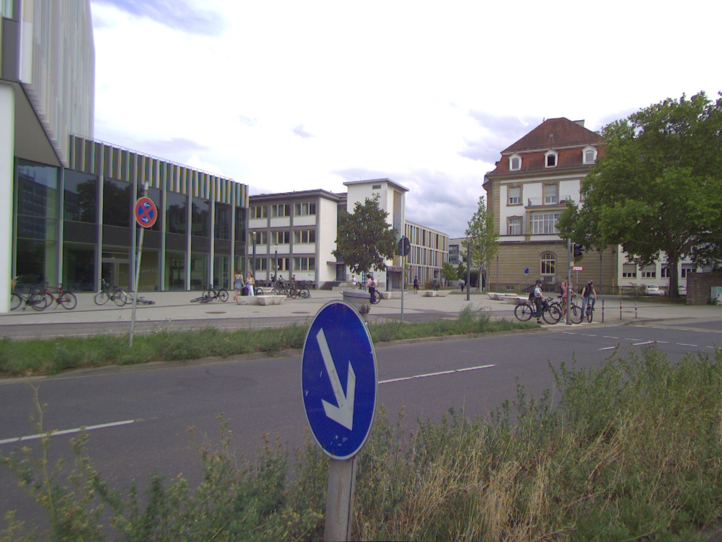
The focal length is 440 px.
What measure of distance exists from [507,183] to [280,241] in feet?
99.8

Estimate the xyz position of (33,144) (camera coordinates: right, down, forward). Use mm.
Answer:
(-17870, -6656, 25155)

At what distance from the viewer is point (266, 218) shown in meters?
56.3

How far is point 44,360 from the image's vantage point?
25.1 feet

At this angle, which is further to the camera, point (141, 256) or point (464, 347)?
point (141, 256)

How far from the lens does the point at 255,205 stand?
59.2 m

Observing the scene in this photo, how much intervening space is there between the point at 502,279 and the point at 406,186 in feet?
55.4

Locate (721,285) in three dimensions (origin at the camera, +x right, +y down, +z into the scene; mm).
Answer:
(28831, 1128, 34321)

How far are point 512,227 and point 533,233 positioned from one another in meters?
4.78

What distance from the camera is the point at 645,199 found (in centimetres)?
3475

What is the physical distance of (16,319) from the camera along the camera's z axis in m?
13.5

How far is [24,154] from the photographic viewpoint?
27293 mm

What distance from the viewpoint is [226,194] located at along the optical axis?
138 ft

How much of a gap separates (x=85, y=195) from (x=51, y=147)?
18.5ft

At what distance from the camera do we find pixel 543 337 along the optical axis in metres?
11.9

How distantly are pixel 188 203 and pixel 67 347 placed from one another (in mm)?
31784

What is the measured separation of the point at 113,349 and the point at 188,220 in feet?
105

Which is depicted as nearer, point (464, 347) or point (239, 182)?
point (464, 347)

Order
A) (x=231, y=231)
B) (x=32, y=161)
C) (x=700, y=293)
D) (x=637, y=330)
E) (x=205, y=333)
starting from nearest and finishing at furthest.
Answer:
(x=205, y=333) < (x=637, y=330) < (x=32, y=161) < (x=700, y=293) < (x=231, y=231)

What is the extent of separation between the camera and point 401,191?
190ft

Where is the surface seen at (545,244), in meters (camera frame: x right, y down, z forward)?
(22.16, -3.12, 52.48)

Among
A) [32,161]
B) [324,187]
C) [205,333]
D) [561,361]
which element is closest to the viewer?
[561,361]

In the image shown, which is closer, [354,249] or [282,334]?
[282,334]
